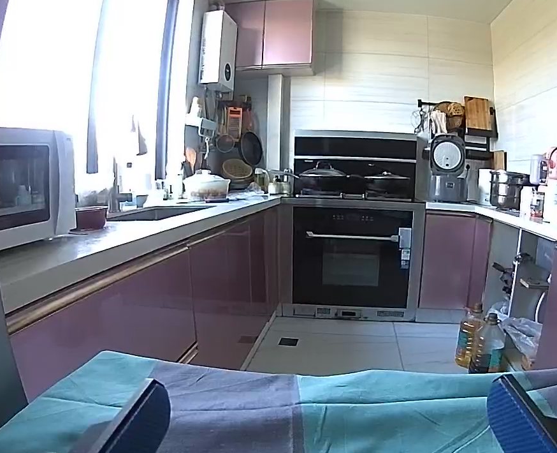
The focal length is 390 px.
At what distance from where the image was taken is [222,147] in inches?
108.85

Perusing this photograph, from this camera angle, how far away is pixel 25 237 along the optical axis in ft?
2.24

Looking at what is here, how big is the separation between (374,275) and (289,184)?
87.3cm

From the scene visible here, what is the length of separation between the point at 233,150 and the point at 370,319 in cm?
152.1

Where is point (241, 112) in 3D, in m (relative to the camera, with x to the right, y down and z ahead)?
(-0.284, -0.836, 2.803)

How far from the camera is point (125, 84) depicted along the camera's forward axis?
187.2cm

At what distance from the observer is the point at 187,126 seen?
231.4 cm

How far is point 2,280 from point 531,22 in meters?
2.68

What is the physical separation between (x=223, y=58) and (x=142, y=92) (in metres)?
0.65

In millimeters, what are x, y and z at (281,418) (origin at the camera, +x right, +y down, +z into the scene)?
(-1, 156, 295)

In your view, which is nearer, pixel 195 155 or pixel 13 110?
pixel 13 110

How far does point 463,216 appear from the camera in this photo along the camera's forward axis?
7.325 feet

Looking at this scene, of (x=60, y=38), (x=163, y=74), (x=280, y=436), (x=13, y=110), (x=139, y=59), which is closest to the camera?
(x=280, y=436)

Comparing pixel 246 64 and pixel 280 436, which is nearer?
pixel 280 436

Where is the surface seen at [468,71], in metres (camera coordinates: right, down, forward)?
(1.414, -1.236, 2.613)

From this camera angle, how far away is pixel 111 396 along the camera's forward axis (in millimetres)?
332

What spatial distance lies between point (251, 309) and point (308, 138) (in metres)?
1.42

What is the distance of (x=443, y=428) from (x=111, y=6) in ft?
6.80

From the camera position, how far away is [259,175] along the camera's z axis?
9.152 feet

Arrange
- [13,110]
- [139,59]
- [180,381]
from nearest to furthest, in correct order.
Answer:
1. [180,381]
2. [13,110]
3. [139,59]

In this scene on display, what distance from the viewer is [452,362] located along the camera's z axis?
70.99 inches

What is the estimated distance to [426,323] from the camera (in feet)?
7.73

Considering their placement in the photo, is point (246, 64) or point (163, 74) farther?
point (246, 64)
